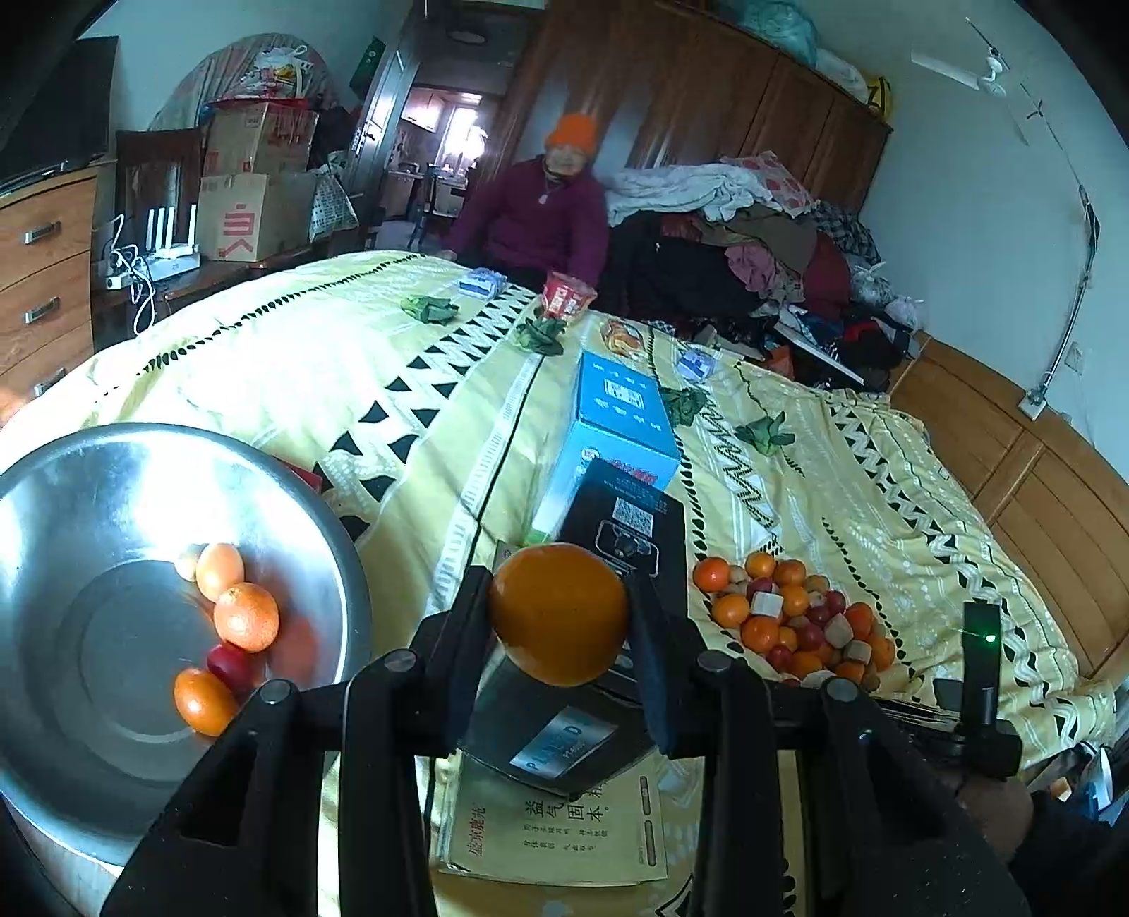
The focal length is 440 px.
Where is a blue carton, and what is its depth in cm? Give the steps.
Location: (617, 418)
Opposite edges: (560, 446), (670, 479)
Size in the image = √((670 − 560)² + (479 − 446)²) = 115 px
True size ≈ 8.3 cm
Distance from the camera = focal length × true size / size in the image = 440 × 8.3 / 115 = 31.8 cm
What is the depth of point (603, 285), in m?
1.52
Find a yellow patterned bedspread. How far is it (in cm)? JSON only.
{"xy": [425, 428], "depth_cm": 47.3}
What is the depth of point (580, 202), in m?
1.35
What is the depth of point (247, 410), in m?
0.37
